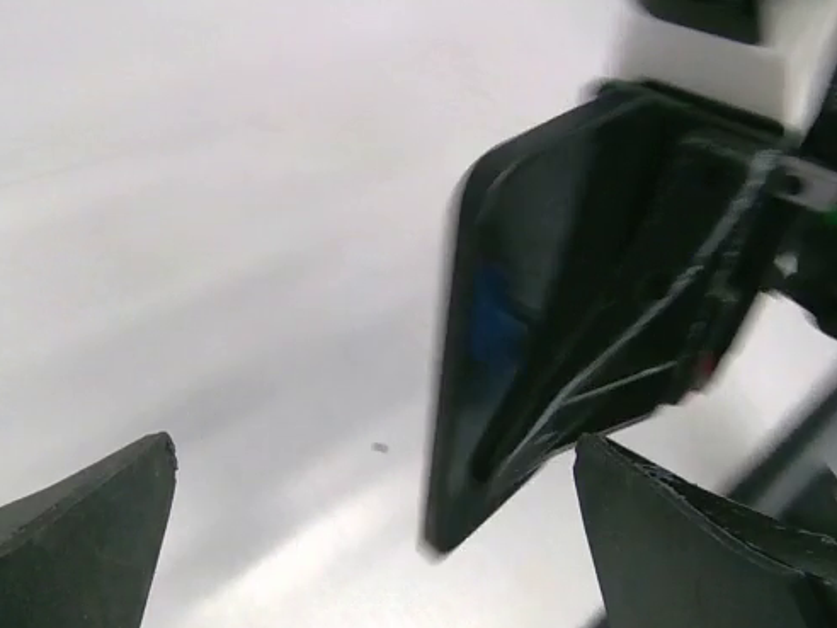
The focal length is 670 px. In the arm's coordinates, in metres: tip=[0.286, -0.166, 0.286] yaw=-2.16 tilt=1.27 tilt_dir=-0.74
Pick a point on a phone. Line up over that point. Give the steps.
Phone: at (489, 329)
Going straight down, the gripper lands at: (177, 547)
Offset right in the image ≈ 0.033 m
Offset up in the image ≈ 0.034 m
Image right, in the arm's axes = (cos(yaw), sin(yaw)) = (cos(-2.16), sin(-2.16)) = (-0.556, -0.831)
Image up, in the arm's axes = (-sin(yaw), cos(yaw)) = (0.831, -0.556)
Move = offset right × image right + offset up × image up = 0.033 × (-0.556, -0.831) + 0.034 × (0.831, -0.556) = (0.010, -0.046) m
Target = tip + move = (0.286, -0.166) + (0.010, -0.046) = (0.296, -0.212) m
Length of the move = √(0.010² + (-0.046)²) = 0.047 m
Lined up to begin with (within 0.02 m)? 0.047 ≥ 0.02, so no
